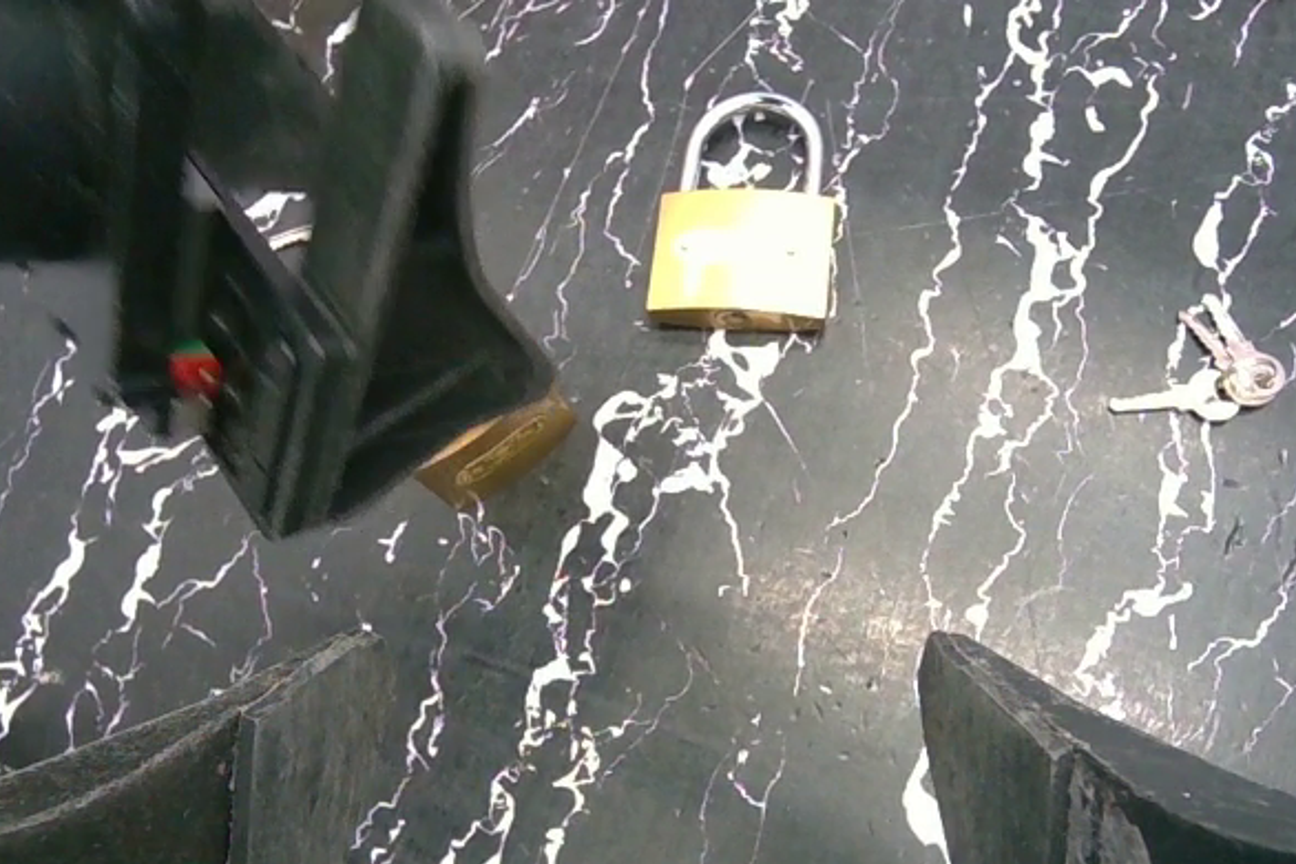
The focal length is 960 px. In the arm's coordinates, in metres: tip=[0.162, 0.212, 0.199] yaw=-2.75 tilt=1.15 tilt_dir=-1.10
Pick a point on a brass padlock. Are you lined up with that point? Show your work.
Brass padlock: pixel (746, 237)
Going straight down, the gripper lands at: (759, 738)
Gap right in the picture ≈ 0.002 m
Gap up in the picture ≈ 0.181 m
Picture right, in the arm's axes = (cos(yaw), sin(yaw)) = (cos(-2.75), sin(-2.75)) = (-0.924, -0.382)
Picture up, in the arm's axes = (-sin(yaw), cos(yaw)) = (0.382, -0.924)
Move = gap right × picture right + gap up × picture up = 0.002 × (-0.924, -0.382) + 0.181 × (0.382, -0.924) = (0.067, -0.168) m
Target = tip + move = (0.162, 0.212) + (0.067, -0.168) = (0.229, 0.044) m
Length of the move = √(0.067² + (-0.168)²) = 0.181 m
Lined up (within 0.02 m)? 0.181 ≥ 0.02, so no
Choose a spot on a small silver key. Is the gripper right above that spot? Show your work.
Small silver key: pixel (1195, 398)
Going straight down, the gripper lands at: (759, 738)
Gap right in the picture ≈ 0.157 m
Gap up in the picture ≈ 0.114 m
Picture right, in the arm's axes = (cos(yaw), sin(yaw)) = (cos(-2.75), sin(-2.75)) = (-0.924, -0.382)
Picture up, in the arm's axes = (-sin(yaw), cos(yaw)) = (0.382, -0.924)
Move = gap right × picture right + gap up × picture up = 0.157 × (-0.924, -0.382) + 0.114 × (0.382, -0.924) = (-0.102, -0.165) m
Target = tip + move = (0.162, 0.212) + (-0.102, -0.165) = (0.060, 0.047) m
Length of the move = √((-0.102)² + (-0.165)²) = 0.194 m
Lined up (within 0.02 m)? 0.194 ≥ 0.02, so no
